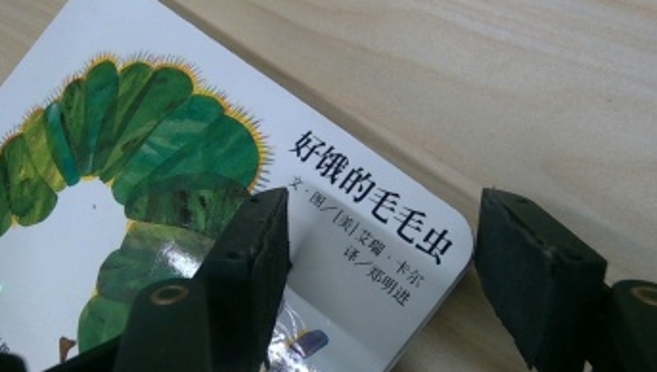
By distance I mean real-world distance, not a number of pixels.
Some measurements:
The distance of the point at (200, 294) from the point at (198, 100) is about 0.094m.
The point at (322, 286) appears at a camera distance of 0.102m.
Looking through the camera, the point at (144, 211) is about 0.141m away.
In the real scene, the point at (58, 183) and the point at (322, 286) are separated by 0.125m, point to point.
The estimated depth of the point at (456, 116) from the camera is 0.127m.
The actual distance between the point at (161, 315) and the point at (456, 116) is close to 0.100m.
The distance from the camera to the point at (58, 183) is 0.167m.
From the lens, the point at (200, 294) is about 0.067m away.
